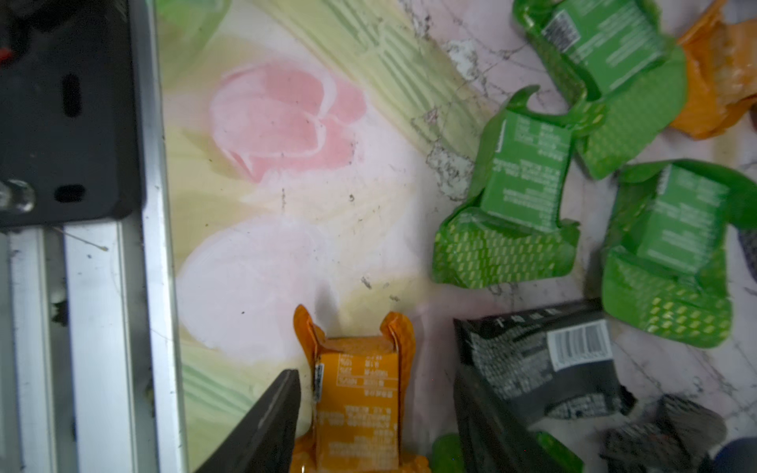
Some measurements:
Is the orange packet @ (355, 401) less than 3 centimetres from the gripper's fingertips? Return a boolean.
true
